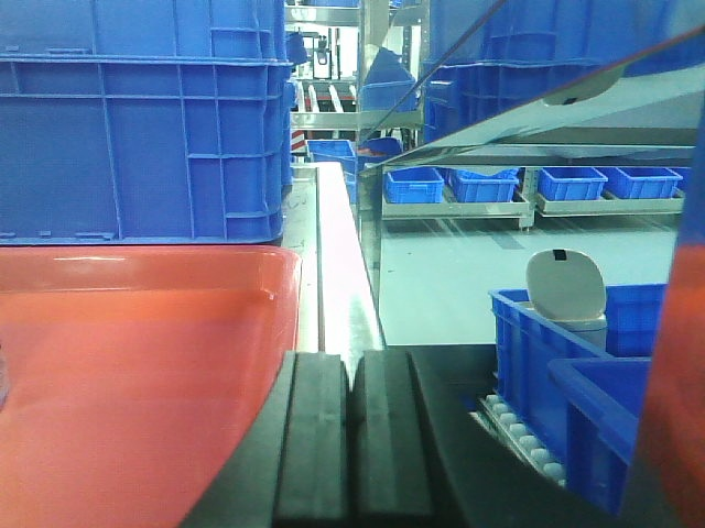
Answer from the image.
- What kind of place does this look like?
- It looks like a storage or warehouse area with shelves and plastic bins.
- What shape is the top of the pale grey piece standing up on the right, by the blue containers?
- rounded
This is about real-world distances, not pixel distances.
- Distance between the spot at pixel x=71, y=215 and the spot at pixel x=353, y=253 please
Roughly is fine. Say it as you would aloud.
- ten inches
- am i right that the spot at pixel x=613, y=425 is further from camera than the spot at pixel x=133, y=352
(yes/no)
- yes
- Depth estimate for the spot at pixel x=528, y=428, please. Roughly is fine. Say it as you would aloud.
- thirty inches
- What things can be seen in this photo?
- blue bins, orange-red containers, metal shelves, dark gripper fingers
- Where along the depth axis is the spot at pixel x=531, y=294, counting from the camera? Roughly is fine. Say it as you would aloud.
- thirty-two inches
